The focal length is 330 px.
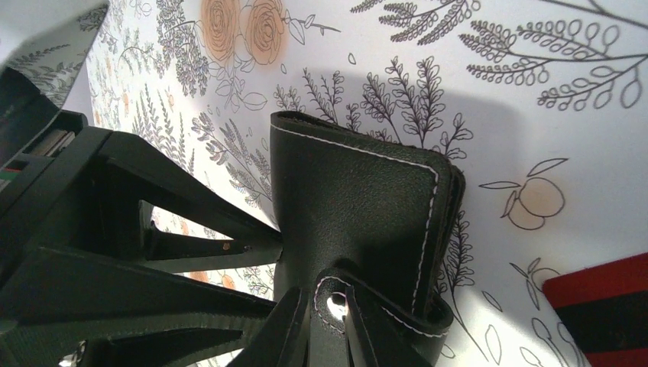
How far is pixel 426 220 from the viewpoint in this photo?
8.4cm

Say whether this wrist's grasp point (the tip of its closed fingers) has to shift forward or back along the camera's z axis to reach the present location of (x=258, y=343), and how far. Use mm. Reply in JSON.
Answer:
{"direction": "back", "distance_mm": 35}

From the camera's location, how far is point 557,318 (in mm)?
77

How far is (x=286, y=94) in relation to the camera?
0.135m

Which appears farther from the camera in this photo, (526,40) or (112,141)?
(112,141)

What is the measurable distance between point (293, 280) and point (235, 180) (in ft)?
0.240

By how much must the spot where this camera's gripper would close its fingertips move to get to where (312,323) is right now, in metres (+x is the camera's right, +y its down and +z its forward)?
(-0.007, 0.016, 0.025)

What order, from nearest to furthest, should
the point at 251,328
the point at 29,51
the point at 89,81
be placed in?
1. the point at 29,51
2. the point at 251,328
3. the point at 89,81

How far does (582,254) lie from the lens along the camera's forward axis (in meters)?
0.071

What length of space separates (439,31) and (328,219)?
2.54 inches

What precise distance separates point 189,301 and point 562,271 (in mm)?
99

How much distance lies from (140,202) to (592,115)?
143 mm

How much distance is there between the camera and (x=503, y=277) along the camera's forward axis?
85 mm

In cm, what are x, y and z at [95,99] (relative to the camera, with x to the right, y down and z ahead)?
(-30.5, -11.5, 43.0)

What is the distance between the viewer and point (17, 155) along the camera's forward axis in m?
0.100

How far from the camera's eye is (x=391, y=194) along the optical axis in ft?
0.295

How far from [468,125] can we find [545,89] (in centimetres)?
1.8

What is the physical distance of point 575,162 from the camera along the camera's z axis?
0.226 ft

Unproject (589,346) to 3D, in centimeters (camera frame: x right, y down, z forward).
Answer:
(6.0, 3.6, 7.3)

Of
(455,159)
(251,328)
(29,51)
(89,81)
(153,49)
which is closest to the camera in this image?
(29,51)

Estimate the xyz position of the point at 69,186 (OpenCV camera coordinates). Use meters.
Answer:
(-0.080, 0.000, 0.101)

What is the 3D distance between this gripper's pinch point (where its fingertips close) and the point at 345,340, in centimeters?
1.7

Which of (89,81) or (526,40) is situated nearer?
(526,40)

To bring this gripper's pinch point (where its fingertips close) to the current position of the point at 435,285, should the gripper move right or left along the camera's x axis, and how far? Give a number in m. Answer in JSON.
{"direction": "right", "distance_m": 0.029}

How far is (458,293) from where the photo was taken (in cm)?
9.6

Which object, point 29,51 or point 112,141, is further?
point 112,141

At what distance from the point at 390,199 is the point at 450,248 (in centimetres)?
2.4
